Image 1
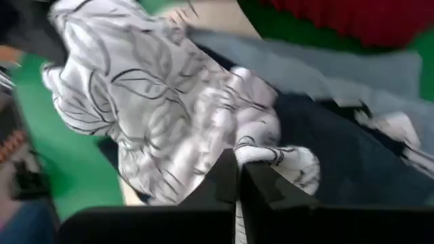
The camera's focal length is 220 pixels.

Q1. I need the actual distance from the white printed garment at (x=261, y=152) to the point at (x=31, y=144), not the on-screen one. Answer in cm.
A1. 57.8cm

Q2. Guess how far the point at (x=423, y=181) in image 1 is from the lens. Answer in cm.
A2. 15.8cm

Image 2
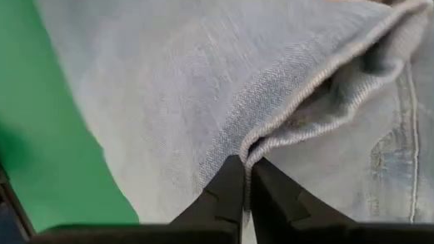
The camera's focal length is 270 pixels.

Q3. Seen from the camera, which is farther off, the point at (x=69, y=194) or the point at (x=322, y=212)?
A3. The point at (x=69, y=194)

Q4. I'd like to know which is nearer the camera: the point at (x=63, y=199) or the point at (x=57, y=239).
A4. The point at (x=57, y=239)

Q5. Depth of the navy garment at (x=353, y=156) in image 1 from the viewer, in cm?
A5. 18.6cm

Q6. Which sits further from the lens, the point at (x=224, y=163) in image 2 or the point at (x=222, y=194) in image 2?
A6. The point at (x=224, y=163) in image 2

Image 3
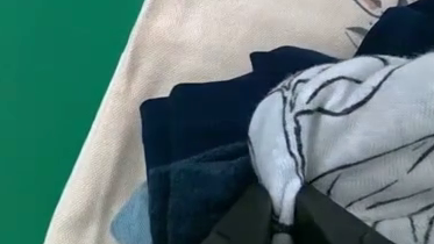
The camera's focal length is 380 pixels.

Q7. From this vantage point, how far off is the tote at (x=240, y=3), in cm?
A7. 16.6cm

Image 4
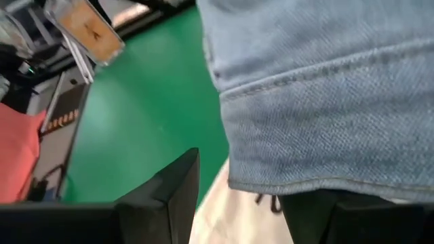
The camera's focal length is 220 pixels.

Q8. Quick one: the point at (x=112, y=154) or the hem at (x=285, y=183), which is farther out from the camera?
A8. The point at (x=112, y=154)

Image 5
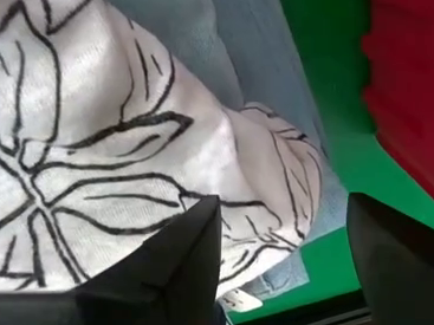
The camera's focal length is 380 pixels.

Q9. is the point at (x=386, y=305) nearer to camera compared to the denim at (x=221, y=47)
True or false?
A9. True

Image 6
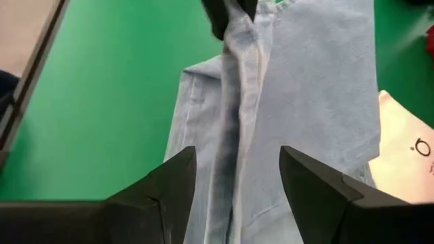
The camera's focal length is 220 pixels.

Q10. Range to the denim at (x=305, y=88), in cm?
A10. 26.4cm

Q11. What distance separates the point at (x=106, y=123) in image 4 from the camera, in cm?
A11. 40.5cm

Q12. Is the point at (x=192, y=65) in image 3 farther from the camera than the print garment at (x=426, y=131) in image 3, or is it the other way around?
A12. The point at (x=192, y=65) in image 3

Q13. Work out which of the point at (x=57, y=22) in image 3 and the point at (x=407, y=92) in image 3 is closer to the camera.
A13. The point at (x=407, y=92) in image 3

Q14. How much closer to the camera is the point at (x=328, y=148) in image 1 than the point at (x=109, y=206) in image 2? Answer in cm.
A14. 13.1cm

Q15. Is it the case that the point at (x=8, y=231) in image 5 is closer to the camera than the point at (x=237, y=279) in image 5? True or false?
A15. True

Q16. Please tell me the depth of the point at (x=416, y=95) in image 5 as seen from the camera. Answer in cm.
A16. 17.0cm

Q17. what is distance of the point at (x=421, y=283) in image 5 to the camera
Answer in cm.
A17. 6.7cm

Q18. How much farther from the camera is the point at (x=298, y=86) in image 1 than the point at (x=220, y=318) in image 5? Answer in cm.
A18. 4.5cm

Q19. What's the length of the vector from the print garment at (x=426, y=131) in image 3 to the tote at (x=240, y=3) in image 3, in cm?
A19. 9.8cm

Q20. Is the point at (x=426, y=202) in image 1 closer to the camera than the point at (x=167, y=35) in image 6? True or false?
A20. True

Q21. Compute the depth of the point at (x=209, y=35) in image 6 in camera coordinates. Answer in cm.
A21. 30.4cm

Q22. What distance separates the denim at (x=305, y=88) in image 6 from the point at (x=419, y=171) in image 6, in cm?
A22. 17.1cm

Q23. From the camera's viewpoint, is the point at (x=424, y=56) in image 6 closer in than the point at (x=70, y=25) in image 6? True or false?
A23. False

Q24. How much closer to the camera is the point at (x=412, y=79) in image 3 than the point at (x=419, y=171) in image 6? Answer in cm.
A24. 16.1cm

